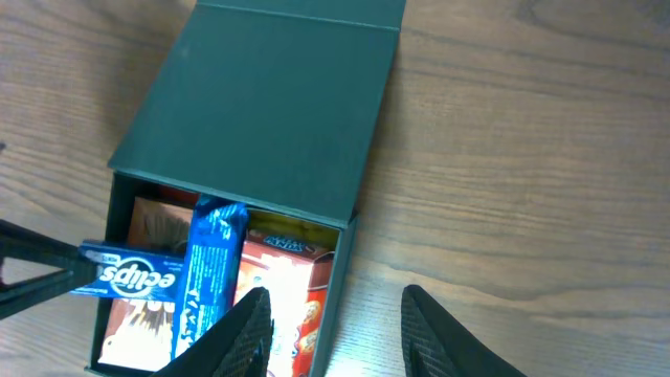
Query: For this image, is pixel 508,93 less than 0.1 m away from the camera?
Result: no
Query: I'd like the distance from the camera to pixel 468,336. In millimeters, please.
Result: It's 64 mm away.
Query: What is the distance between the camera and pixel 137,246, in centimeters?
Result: The camera is 29.4 cm from pixel 137,246.
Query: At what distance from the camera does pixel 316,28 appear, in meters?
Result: 0.305 m or so.
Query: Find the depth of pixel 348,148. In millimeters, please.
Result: Depth: 258 mm.
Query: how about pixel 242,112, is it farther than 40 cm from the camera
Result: no
